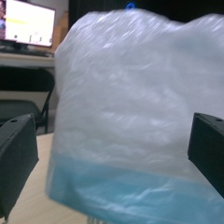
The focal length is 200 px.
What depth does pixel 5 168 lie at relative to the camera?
0.064 m

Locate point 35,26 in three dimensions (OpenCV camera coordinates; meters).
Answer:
(-0.719, -0.797, 1.824)

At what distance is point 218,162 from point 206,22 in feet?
0.444

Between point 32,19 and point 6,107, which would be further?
point 32,19

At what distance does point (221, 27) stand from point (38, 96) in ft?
5.371

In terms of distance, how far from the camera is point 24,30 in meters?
1.770

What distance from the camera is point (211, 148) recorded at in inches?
3.32

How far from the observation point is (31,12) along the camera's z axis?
1.749m

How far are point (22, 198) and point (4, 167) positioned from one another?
1.334 feet

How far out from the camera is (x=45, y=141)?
2.060 feet

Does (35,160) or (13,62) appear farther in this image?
(13,62)

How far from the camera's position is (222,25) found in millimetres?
172

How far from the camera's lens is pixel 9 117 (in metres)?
1.234

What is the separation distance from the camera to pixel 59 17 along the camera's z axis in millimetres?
2269

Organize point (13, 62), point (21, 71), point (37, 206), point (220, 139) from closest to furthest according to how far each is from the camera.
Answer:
point (220, 139) < point (37, 206) < point (21, 71) < point (13, 62)

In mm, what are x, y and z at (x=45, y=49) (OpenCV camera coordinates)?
(-728, -686, 2146)

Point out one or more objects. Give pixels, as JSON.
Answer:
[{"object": "plastic bag", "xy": [157, 116]}]

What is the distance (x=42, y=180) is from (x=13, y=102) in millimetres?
1182
